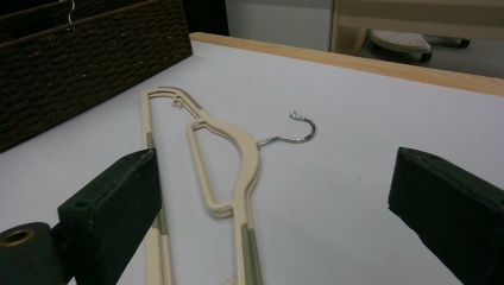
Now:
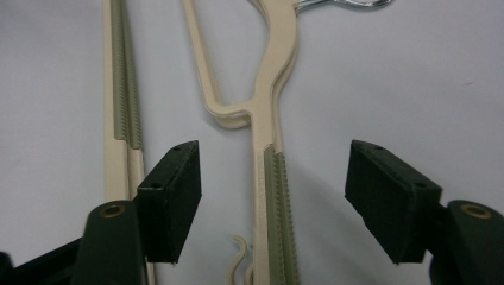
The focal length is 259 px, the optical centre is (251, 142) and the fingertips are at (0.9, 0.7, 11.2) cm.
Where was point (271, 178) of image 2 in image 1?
[245, 242]
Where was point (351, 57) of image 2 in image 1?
[292, 170]
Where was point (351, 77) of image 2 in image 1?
[293, 181]
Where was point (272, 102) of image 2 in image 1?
[245, 199]
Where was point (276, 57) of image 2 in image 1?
[247, 173]
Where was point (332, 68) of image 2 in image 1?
[281, 177]
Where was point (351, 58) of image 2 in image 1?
[292, 171]
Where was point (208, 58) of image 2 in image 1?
[207, 177]
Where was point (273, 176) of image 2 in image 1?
[247, 240]
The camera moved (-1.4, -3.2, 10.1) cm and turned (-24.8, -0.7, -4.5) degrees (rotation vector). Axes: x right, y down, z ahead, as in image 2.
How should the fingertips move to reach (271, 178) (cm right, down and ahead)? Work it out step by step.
In image 1: (245, 242)
Lens distortion: small
Corrected for the turn = (245, 242) rotated by (24.8, 0.7, 4.5) degrees = (245, 125)
Disparity in y = 125 - 178 = -53 px
Pixels from centre = 125 - 142 = -17 px
Depth = (focal length · move down - pixels from centre · move ahead) / disparity = (259 · (-3.2) - (-17) · 10.1) / (-53) = (-828.8 - (-171.7)) / (-53) = -657.1 / (-53) = 12.4 cm
Right of the camera = (x - centre x) · depth / focal length = (271 - 251) · 12.4 / 259 = 1.0 cm
Down from the camera = (y - centre y) · depth / focal length = (178 - 142) · 12.4 / 259 = 1.7 cm
Offset = (right, down, depth) - fingertips = (1.0, 1.7, 12.4) - (0.9, 0.7, 11.2) = (0.1, 1.0, 1.2) cm
Is that point where the fingertips would close? maybe
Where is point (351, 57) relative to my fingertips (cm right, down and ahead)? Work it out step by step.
In image 1: (292, 170)
Lens distortion: small
Corrected for the turn = (292, 170) rotated by (24.8, 0.7, 4.5) degrees = (299, 58)
Disparity in x = 299 - 351 = -52 px
Pixels from centre = 299 - 251 = 48 px
Depth = (focal length · move right - pixels from centre · move ahead) / disparity = (259 · (-1.4) - 48 · 10.1) / (-52) = (-362.6 - 484.8) / (-52) = -847.4 / (-52) = 16.3 cm
Right of the camera = (x - centre x) · depth / focal length = (351 - 251) · 16.3 / 259 = 6.3 cm
Down from the camera = (y - centre y) · depth / focal length = (57 - 142) · 16.3 / 259 = -5.3 cm
Offset = (right, down, depth) - fingertips = (6.3, -5.3, 16.3) - (0.9, 0.7, 11.2) = (5.4, -6.0, 5.1) cm
Is that point where the fingertips would close? no
